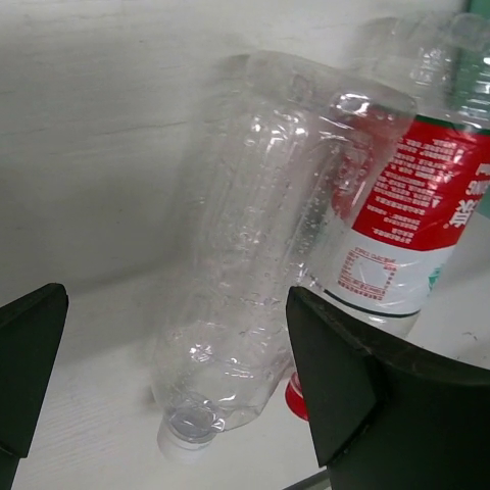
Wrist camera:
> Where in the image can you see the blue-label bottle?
I don't see the blue-label bottle anywhere in the frame.
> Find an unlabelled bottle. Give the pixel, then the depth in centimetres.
x=262, y=256, 22.4 cm
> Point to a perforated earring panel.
There isn't a perforated earring panel in this view.
